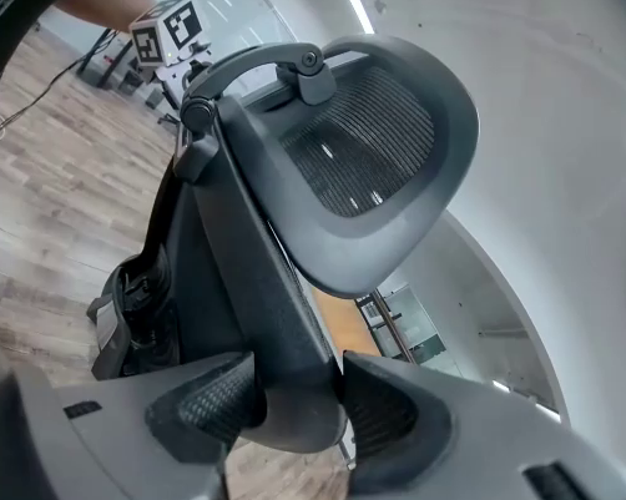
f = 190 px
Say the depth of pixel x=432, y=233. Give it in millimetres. Approximately 4923 millimetres
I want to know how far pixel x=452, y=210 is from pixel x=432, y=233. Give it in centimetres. Approximately 359.5 centimetres
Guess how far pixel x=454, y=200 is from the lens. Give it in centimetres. Approximately 187.0 centimetres
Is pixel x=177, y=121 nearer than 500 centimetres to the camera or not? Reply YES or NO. YES
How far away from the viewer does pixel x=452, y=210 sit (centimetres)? Approximately 183.8 centimetres
